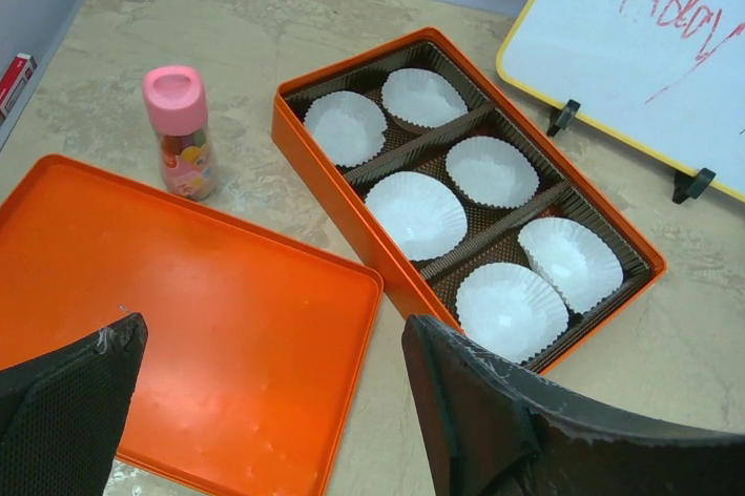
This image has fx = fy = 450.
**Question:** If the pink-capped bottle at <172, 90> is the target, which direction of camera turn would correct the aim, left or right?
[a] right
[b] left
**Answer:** [b] left

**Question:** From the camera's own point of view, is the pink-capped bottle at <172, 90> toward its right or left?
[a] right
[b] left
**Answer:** [b] left

